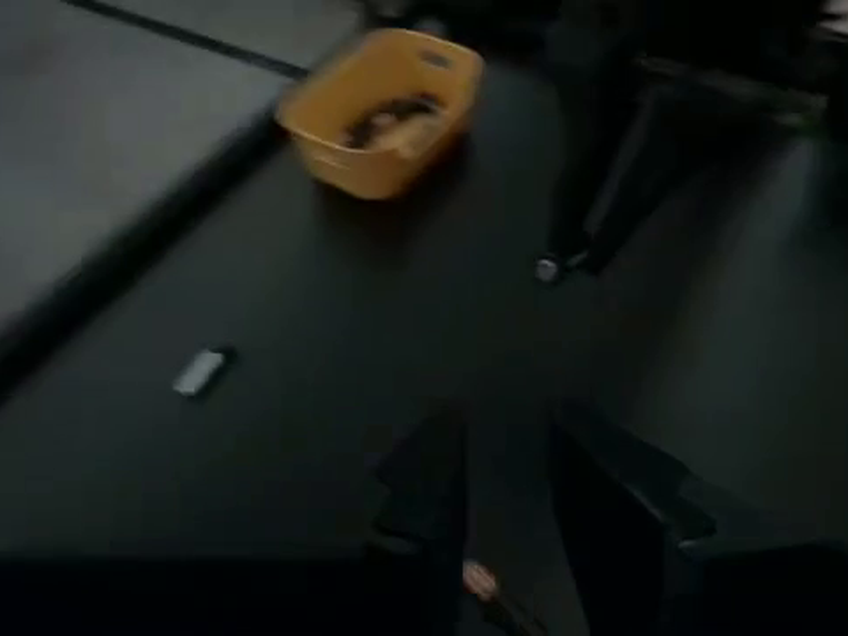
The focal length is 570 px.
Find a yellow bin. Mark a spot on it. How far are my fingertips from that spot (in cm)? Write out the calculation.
Where the fingertips would meet: at (505, 423), depth ≈ 11.0 cm
Yellow bin: at (403, 62), depth ≈ 50.6 cm
Forward = object depth − fingertip depth = 50.6 − 11.0 = 39.6 cm
Right of the fingertips ≈ -5.3 cm
Down from the fingertips ≈ -25.0 cm
Distance = √(forward² + right² + down²) = √(39.6² + (-5.3)² + (-25.0)²) = 47.1 cm
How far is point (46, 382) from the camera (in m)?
0.381
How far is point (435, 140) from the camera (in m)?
0.459
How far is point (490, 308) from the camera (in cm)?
39.6
